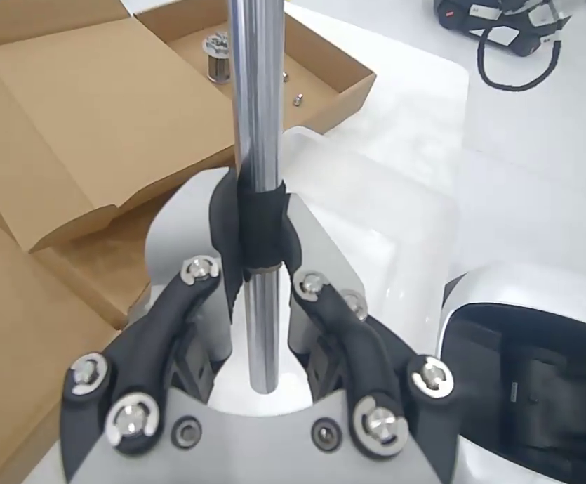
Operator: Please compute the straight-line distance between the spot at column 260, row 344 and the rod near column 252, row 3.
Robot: ~13.0 centimeters
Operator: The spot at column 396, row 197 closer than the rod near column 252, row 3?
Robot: no
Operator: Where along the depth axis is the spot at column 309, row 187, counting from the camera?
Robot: ~44.1 centimeters
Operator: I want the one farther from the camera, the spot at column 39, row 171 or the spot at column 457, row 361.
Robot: the spot at column 457, row 361
